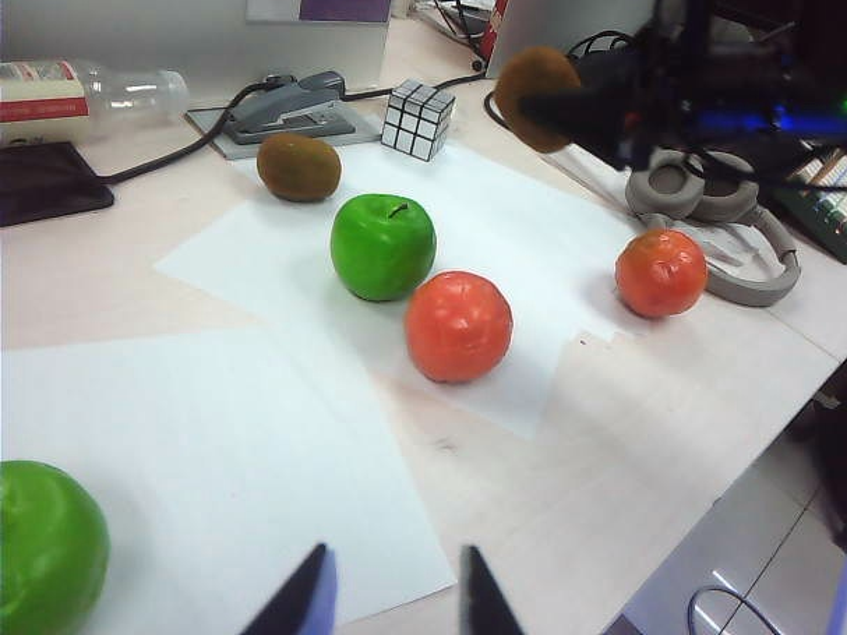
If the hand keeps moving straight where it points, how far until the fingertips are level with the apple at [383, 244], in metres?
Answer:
0.348
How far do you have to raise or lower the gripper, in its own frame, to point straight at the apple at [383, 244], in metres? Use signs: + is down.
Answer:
0.104
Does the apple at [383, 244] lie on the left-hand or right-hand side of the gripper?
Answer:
left
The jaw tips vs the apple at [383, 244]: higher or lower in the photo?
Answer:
lower
